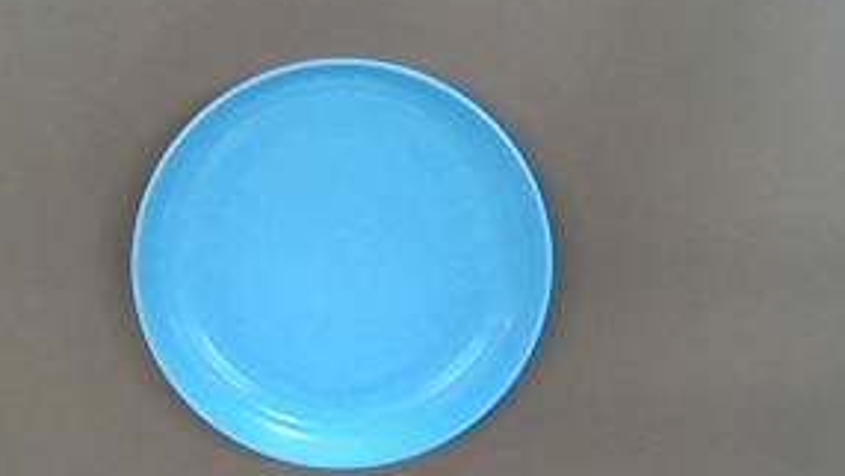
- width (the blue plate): 19.7 centimeters.
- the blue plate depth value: 55.2 centimeters.
